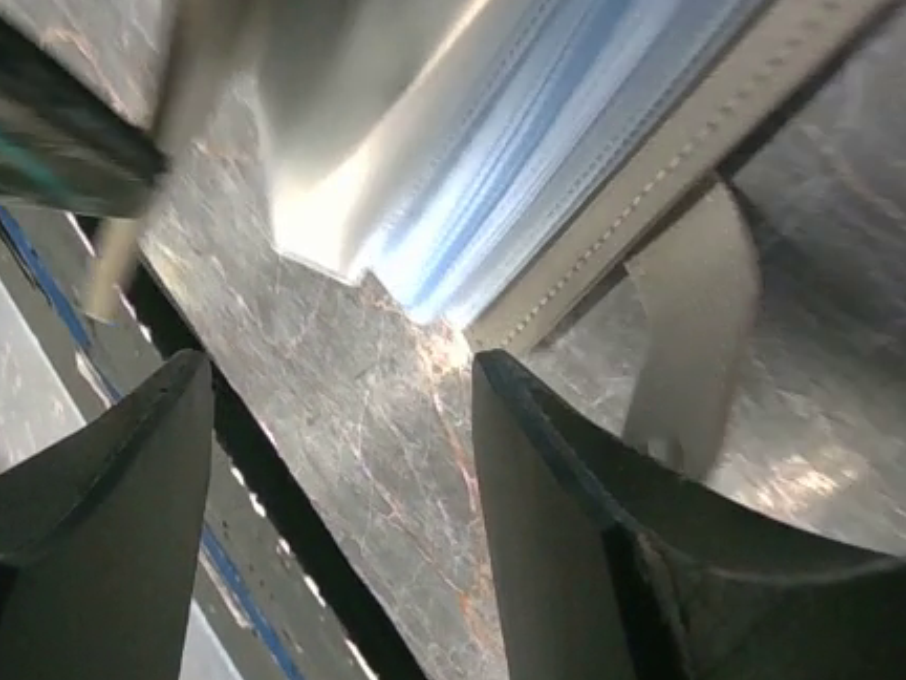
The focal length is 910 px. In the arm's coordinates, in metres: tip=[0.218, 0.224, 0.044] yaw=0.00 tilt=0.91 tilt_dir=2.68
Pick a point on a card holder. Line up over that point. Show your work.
Card holder: pixel (514, 30)
Going straight down, the gripper lands at: (464, 305)
Gap right in the picture ≈ 0.011 m
Gap up in the picture ≈ 0.054 m
Picture right, in the arm's axes = (cos(yaw), sin(yaw)) = (cos(0.00), sin(0.00)) = (1.000, 0.000)
Picture up, in the arm's axes = (-sin(yaw), cos(yaw)) = (0.000, 1.000)
Move = gap right · picture right + gap up · picture up = 0.011 · (1.000, 0.000) + 0.054 · (0.000, 1.000) = (0.011, 0.054) m
New position = tip + move = (0.218, 0.224) + (0.011, 0.054) = (0.229, 0.278) m
Distance to move = √(0.011² + 0.054²) = 0.055 m
Already lined up (within 0.02 m)? 0.055 ≥ 0.02, so no
